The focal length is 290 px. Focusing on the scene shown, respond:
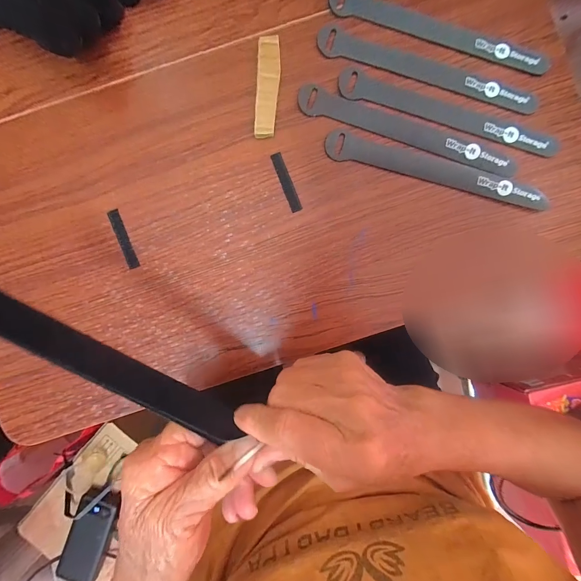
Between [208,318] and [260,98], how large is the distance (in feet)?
0.651

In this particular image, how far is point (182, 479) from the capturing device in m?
0.162

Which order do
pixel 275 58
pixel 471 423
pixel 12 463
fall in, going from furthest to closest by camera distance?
pixel 12 463, pixel 275 58, pixel 471 423

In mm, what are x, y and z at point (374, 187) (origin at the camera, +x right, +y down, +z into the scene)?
(75, -92, 262)

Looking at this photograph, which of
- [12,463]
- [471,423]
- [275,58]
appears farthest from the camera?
[12,463]

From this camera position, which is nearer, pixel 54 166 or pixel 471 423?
pixel 471 423

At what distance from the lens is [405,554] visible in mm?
197

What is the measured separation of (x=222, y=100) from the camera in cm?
26.0

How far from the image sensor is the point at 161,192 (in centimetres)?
26.3

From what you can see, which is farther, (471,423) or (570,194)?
(570,194)

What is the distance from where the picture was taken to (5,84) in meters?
0.262

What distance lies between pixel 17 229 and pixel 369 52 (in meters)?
0.350

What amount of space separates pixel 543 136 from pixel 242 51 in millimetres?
273

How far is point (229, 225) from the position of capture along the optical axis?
265 millimetres

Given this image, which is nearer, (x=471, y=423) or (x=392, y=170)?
(x=471, y=423)

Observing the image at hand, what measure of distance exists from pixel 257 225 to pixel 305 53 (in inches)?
6.16

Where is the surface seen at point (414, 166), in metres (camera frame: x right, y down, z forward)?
(0.110, -0.110, 0.260)

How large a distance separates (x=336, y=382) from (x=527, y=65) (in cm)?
32.1

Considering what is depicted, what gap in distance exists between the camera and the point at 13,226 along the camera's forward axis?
0.858 feet

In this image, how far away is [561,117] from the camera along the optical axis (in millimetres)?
255

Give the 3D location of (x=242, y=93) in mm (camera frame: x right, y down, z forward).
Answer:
(-42, -173, 258)

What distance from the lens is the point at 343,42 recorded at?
0.259 m
